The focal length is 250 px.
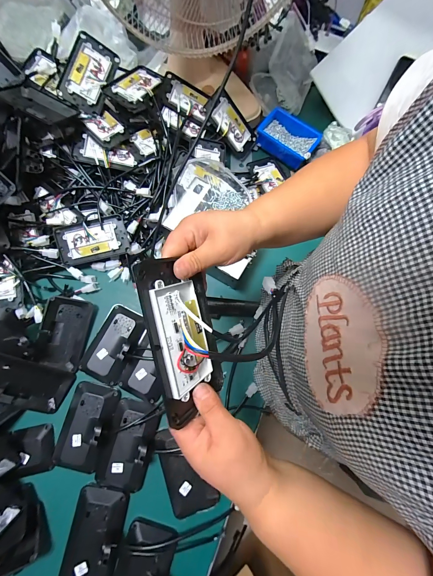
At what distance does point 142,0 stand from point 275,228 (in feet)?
2.558

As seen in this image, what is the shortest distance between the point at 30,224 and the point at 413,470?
2.388ft

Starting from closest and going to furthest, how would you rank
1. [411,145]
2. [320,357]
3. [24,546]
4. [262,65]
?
[411,145]
[320,357]
[24,546]
[262,65]

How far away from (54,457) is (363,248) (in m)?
0.649

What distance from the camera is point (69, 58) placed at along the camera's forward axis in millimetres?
557

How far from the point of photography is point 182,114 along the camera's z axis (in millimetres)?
600

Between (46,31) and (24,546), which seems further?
(46,31)

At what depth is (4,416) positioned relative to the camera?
48.4 cm

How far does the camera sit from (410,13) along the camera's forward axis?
1.965 ft

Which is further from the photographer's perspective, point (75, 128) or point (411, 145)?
point (75, 128)

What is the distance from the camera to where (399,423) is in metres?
0.171

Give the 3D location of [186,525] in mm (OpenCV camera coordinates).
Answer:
(-59, 468, 485)

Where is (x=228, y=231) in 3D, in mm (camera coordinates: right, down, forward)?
(13, -60, 261)

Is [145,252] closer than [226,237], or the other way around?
[226,237]

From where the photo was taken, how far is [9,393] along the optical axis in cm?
48.8

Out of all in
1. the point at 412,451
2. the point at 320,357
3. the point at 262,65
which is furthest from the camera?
the point at 262,65

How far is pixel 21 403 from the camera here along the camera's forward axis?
0.501 meters

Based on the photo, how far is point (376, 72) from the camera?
2.170 feet

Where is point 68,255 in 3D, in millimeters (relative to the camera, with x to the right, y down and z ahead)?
(-337, -74, 564)

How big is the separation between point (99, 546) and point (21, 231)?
657mm

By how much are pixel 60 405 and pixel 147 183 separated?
533mm

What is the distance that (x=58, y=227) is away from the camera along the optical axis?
22.20 inches

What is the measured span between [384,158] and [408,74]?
0.127 m
